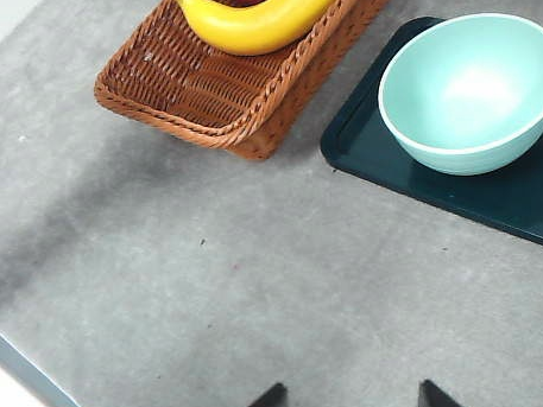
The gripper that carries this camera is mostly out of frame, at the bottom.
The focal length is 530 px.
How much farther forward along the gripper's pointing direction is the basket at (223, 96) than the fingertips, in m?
About 0.424 m along the axis.
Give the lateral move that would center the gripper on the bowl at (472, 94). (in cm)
It's 9.1 cm right.
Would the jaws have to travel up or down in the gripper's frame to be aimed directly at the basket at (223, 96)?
Move the gripper up.
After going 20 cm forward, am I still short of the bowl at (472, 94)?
Yes
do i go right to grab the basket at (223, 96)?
No
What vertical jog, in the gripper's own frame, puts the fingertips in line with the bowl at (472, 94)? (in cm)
Move the gripper 5.0 cm up.
